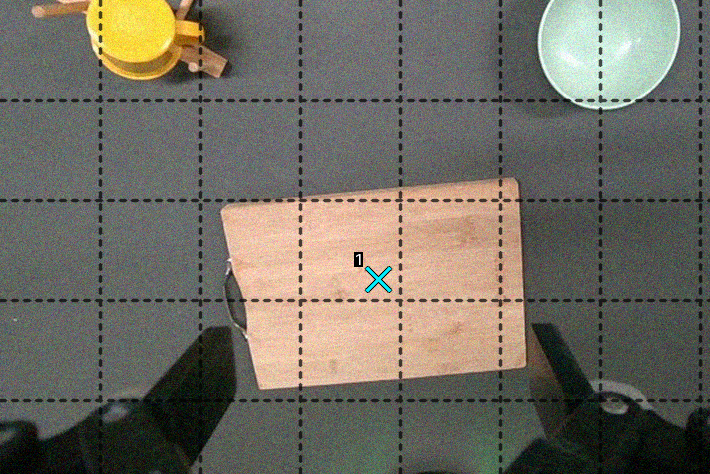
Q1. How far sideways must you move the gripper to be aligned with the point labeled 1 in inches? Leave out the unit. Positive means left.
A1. 1.2

